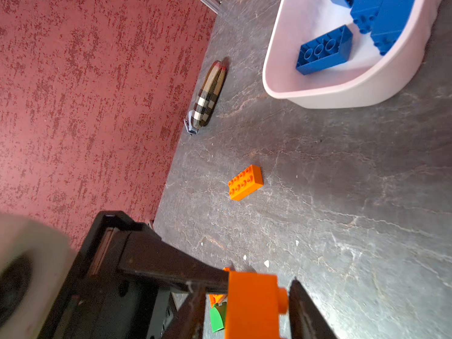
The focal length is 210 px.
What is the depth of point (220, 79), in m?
0.486
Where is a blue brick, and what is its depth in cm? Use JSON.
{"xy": [363, 17], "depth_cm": 21.3}
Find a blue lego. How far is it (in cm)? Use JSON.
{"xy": [325, 52], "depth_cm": 25.2}
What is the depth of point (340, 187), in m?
0.228
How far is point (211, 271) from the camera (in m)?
0.110
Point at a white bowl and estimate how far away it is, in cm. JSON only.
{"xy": [363, 81], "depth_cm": 16.3}
